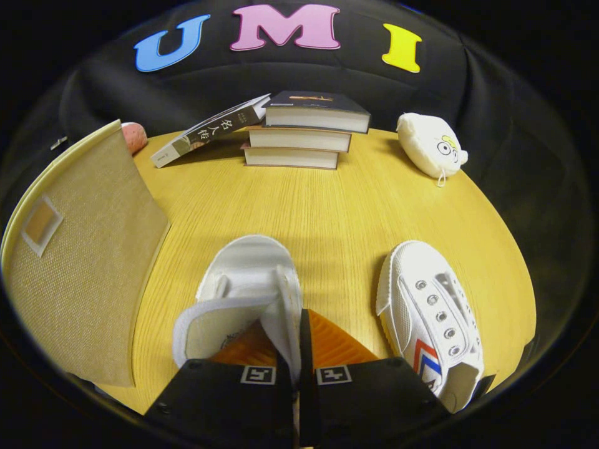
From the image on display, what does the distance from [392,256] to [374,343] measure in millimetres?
94

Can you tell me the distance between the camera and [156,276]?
192mm

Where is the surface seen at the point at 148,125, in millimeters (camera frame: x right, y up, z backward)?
(-557, 437, -516)

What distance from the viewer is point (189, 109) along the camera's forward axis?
0.521 meters

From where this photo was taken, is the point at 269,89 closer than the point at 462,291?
No

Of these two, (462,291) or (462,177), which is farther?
(462,177)

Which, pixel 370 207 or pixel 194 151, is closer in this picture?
pixel 370 207

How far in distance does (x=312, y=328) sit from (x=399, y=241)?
175 mm

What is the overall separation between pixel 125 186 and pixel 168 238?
0.367 ft

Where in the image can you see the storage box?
(85, 249)

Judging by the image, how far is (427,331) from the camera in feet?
0.352

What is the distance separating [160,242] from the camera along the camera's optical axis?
0.214 metres

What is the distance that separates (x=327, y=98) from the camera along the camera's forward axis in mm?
356

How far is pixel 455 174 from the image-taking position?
1.247ft

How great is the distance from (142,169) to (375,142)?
58.3cm

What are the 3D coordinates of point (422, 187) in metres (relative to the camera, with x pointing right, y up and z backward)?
(0.225, 0.081, -0.324)

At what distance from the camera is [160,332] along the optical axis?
143 mm

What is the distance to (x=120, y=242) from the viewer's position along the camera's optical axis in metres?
0.140
